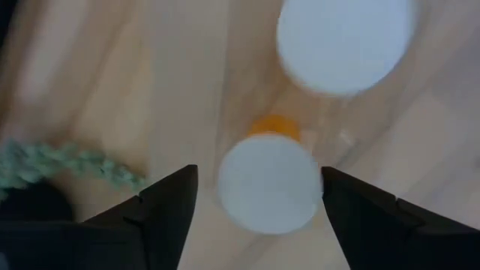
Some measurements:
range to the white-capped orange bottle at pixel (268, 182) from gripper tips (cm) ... 4.0
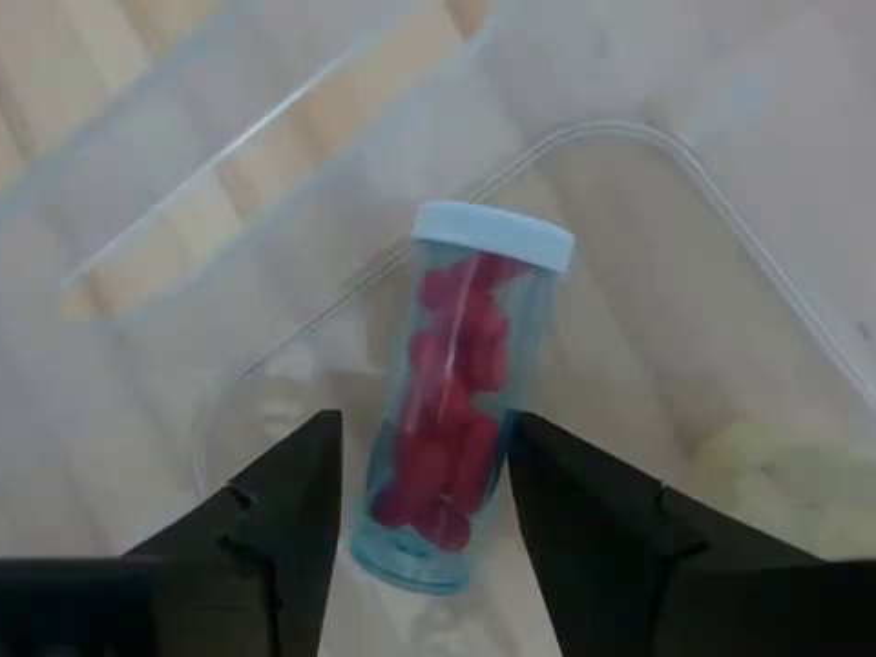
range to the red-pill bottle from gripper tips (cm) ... 1.4
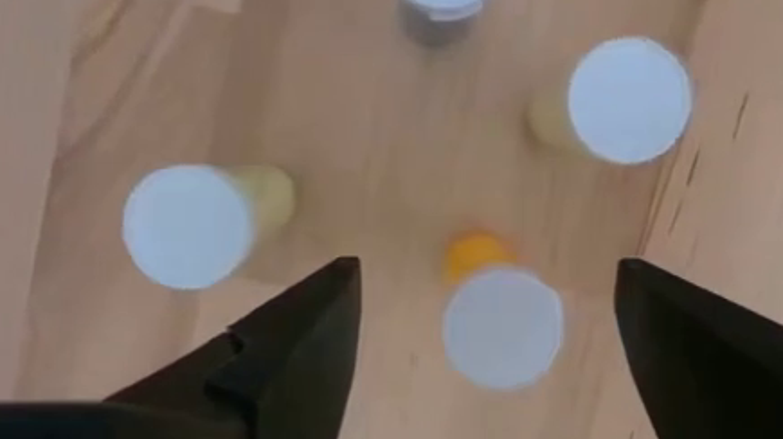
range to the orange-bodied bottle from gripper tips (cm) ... 1.9
